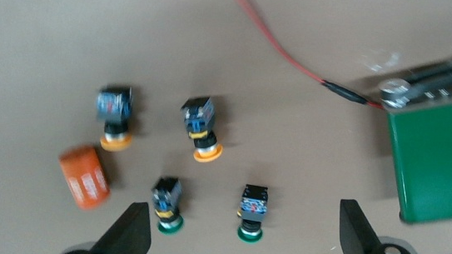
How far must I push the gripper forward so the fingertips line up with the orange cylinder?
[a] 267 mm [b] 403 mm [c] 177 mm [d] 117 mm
[a]
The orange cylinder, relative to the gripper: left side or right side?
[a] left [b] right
[a]
